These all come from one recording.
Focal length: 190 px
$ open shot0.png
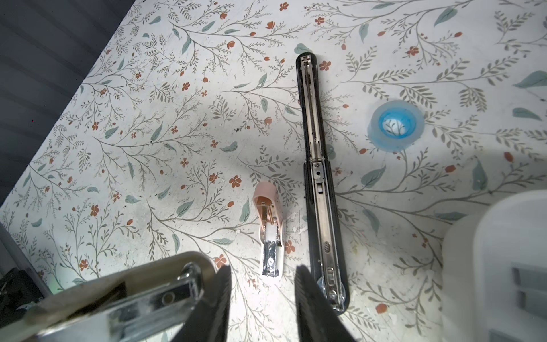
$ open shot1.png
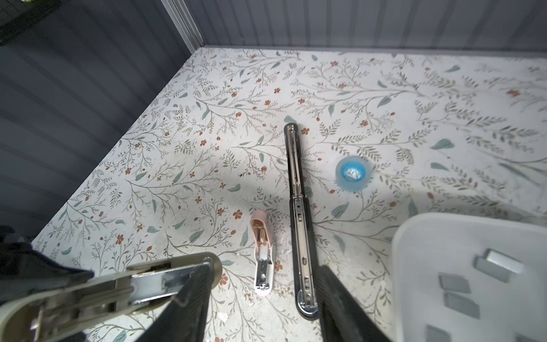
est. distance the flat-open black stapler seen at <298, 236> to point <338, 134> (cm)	19.8
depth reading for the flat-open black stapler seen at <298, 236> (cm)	27.0
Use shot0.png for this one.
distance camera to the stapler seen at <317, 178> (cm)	21.1
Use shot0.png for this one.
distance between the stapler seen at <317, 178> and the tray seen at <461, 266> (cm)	12.6
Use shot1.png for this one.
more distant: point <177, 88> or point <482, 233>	point <177, 88>
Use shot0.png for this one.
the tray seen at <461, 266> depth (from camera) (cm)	14.4
